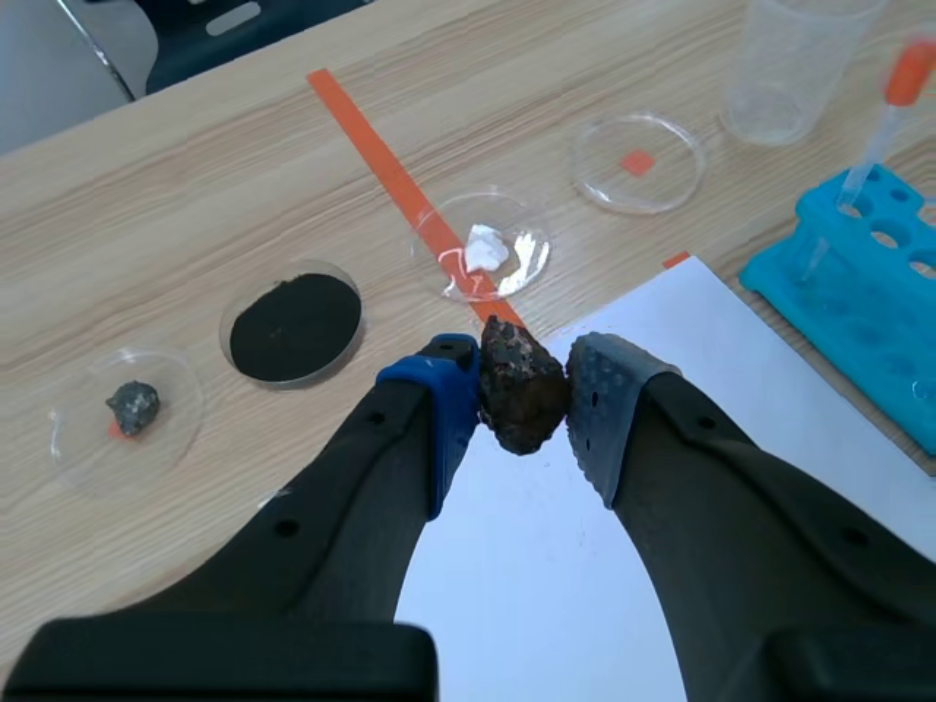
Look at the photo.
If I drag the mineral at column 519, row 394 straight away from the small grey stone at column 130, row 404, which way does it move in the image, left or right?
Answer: right
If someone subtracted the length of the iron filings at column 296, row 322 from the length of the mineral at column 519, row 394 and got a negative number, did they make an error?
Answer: no
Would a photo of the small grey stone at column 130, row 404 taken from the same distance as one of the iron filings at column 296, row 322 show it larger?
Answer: no
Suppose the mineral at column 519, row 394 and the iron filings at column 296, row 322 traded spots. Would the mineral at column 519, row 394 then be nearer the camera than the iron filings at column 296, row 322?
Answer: no
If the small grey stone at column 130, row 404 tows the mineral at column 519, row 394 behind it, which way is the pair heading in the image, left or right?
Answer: left
